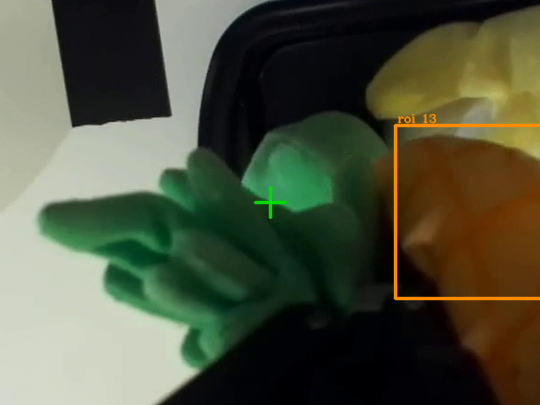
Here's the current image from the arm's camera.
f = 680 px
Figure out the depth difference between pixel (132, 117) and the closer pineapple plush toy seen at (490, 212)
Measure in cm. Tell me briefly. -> It's 20 cm farther away.
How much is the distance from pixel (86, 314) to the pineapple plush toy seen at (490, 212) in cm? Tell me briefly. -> Straight line: 26 cm.
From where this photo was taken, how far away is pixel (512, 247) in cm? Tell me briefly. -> Approximately 13 cm.
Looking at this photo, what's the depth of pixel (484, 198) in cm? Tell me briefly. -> Close to 14 cm.
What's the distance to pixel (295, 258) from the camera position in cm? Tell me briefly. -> I'd say 15 cm.
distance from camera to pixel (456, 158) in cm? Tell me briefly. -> 15 cm, roughly.
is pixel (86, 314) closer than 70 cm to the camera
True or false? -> True.
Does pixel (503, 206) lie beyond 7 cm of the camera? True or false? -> True.
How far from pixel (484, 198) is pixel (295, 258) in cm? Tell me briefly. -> About 4 cm.
